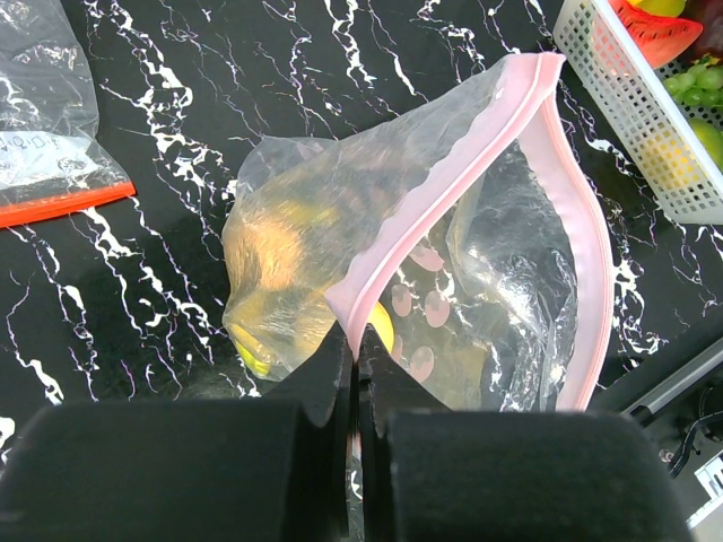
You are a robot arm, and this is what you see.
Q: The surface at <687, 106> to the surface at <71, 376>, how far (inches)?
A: approximately 28.7 inches
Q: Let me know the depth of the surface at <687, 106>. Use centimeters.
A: approximately 52.0 centimeters
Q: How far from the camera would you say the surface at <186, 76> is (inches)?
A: approximately 18.0 inches
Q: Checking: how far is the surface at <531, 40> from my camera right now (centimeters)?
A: approximately 52.4 centimeters
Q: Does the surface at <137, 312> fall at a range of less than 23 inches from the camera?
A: yes
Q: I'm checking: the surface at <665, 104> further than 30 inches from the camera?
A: no
